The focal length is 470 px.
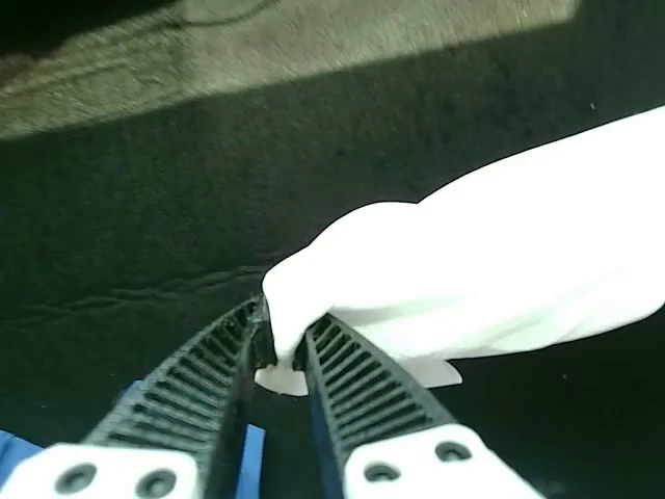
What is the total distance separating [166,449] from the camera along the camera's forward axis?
0.265 ft

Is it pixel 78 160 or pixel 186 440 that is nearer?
pixel 186 440

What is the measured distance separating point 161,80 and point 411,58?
180mm

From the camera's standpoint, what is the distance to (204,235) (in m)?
0.330

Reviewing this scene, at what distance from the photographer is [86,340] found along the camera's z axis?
33.5 centimetres

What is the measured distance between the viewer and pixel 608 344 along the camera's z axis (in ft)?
0.879

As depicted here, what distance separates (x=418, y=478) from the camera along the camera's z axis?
2.80 inches

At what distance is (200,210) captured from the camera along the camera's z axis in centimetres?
33.3

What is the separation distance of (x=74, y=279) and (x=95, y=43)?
0.588ft

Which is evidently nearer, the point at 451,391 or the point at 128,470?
the point at 128,470

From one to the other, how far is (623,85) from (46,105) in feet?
1.311

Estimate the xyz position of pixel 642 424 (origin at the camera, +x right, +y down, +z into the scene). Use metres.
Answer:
(0.178, 0.101, 0.260)

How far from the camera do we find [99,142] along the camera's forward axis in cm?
35.0

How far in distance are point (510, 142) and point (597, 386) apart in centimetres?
14.9

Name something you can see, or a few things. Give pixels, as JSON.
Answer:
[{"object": "crumpled blue shirt", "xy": [21, 450]}]

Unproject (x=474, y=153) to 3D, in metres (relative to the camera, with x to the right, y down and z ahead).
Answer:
(0.095, -0.055, 0.293)

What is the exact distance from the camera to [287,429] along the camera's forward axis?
303mm

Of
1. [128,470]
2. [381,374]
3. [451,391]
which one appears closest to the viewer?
[128,470]
